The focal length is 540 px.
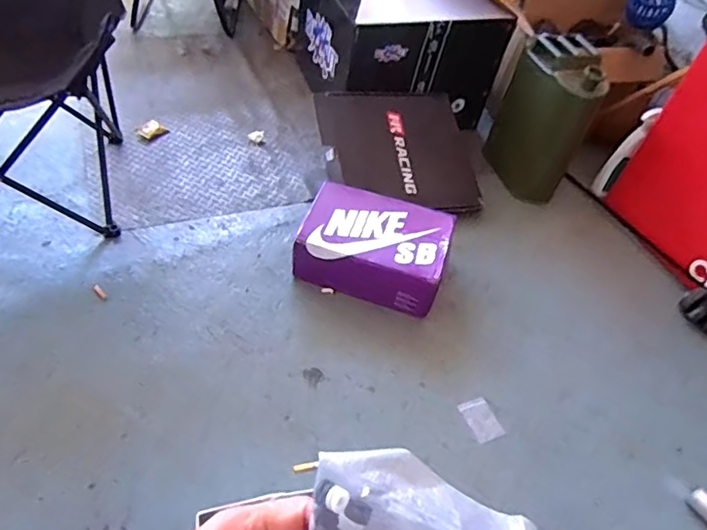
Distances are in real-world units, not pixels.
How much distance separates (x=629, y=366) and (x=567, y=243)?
1.149 feet

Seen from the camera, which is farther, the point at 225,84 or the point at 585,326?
the point at 225,84

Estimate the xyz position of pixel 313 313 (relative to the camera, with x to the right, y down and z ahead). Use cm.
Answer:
(-9.2, 10.5, 116.4)

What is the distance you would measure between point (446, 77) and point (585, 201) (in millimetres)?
517

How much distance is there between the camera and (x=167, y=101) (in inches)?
64.25

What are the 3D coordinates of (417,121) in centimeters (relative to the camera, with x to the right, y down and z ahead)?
(16.5, -38.8, 149.8)

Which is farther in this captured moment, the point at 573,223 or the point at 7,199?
the point at 573,223

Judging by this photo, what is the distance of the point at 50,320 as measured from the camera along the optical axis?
1.035 meters

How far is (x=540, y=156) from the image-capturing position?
1.463 m

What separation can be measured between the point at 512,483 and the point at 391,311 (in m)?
0.407

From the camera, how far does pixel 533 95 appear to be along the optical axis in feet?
4.622

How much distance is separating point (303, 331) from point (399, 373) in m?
0.213

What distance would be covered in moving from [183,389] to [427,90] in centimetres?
104.4

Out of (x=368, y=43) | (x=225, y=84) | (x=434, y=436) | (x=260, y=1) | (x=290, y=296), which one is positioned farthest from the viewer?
(x=260, y=1)

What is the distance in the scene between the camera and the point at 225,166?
145.5cm

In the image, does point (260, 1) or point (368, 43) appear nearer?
point (368, 43)

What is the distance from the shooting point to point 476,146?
1589mm

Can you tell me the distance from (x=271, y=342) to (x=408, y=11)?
94.3 centimetres

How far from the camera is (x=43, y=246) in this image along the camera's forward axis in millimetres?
1180

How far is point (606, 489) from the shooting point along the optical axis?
996 mm

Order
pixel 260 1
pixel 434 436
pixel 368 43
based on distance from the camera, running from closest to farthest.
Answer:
pixel 434 436 < pixel 368 43 < pixel 260 1

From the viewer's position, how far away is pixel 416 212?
49.79 inches

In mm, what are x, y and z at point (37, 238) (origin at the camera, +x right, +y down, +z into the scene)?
(-746, -63, 1195)
